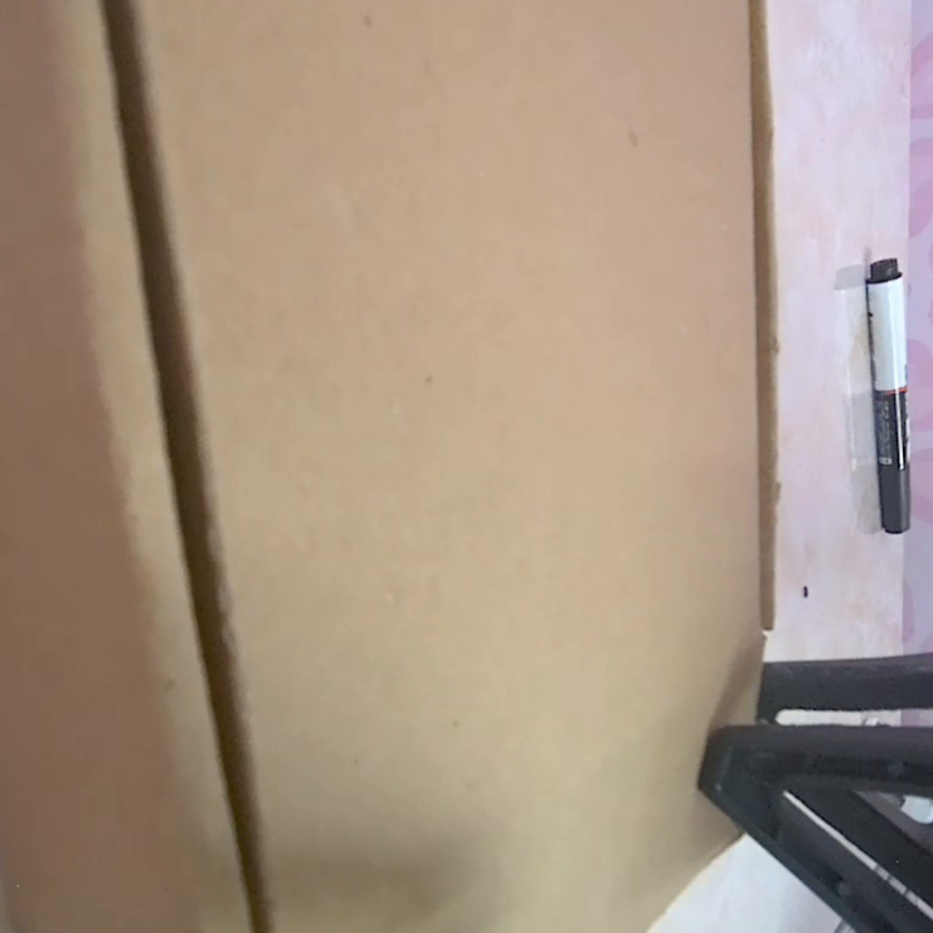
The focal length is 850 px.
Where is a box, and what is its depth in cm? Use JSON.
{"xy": [292, 113], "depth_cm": 7.8}
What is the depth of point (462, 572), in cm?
10.2
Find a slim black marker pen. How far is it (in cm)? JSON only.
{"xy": [888, 296], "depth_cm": 45.1}
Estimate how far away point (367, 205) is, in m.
0.086
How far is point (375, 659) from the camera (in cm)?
9.1
